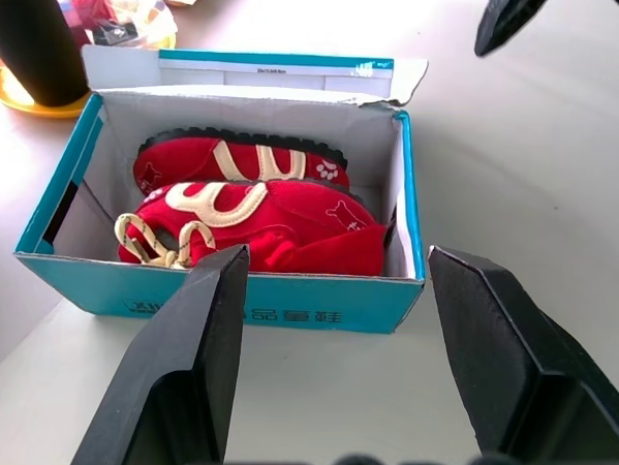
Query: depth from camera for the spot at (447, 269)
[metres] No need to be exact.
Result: approx. 0.10 metres
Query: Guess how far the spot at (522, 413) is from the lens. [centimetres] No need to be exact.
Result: approx. 6 centimetres
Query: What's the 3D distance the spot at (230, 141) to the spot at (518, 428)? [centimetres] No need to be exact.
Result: approx. 24 centimetres
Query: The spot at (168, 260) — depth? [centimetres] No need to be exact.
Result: approx. 23 centimetres
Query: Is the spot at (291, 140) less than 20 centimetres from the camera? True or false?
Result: false
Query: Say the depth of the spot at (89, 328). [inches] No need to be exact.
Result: approx. 10 inches
